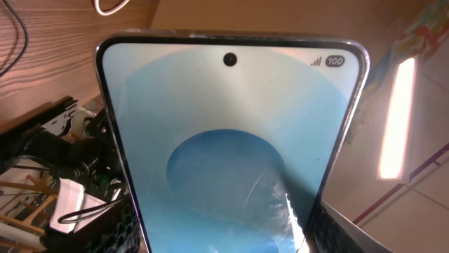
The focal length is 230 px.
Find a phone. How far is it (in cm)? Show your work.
Position in the image: (229, 105)
Edges: (116, 142), (342, 142)
Size in the image = 342 - 116 = 226 px
Real size ~ 7.4 cm
Distance = focal length * real size / size in the image = 230 * 7.4 / 226 = 7.5 cm
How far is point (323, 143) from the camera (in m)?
0.07
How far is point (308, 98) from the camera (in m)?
0.07
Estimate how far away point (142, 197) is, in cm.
8.8
